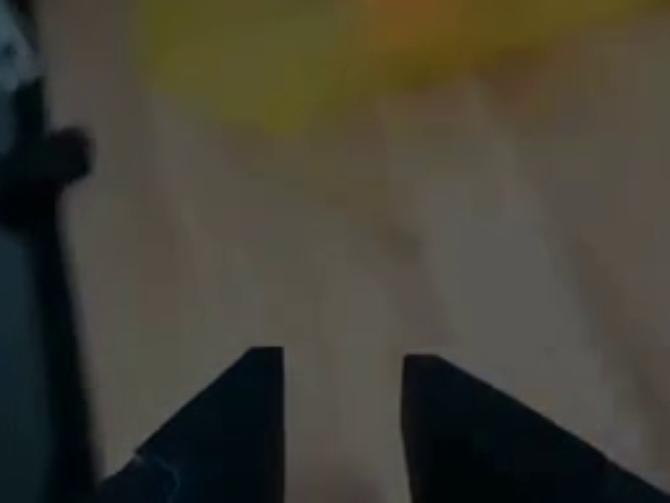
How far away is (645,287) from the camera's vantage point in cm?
29.2

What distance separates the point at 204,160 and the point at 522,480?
31.3 cm

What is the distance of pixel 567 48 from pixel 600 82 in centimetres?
2.0

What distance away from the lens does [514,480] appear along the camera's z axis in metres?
0.076

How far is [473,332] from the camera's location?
1.005ft

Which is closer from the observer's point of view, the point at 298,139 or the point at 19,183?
the point at 298,139

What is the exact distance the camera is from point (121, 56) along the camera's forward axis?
0.411 meters

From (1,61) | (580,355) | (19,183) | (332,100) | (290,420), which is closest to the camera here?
(580,355)

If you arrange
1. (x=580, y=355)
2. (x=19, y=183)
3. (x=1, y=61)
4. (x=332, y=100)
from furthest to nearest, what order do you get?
(x=1, y=61) → (x=19, y=183) → (x=332, y=100) → (x=580, y=355)

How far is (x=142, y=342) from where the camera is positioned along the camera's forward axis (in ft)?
1.150

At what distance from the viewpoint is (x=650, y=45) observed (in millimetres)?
321

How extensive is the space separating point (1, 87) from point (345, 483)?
275 millimetres

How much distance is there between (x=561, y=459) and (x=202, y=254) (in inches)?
11.41

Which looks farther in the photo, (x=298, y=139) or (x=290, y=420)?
(x=298, y=139)

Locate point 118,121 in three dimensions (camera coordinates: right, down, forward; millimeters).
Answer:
(-104, -62, 397)

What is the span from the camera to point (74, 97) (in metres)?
0.412

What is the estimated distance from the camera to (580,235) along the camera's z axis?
306mm

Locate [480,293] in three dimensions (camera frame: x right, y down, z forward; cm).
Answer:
(5.2, 1.5, 31.0)

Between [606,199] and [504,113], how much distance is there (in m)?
0.052

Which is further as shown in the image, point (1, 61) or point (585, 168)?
point (1, 61)

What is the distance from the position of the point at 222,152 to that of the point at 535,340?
157 mm

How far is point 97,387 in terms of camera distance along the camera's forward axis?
35.0 centimetres

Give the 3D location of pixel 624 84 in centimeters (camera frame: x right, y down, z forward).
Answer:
(10.6, -6.2, 31.9)
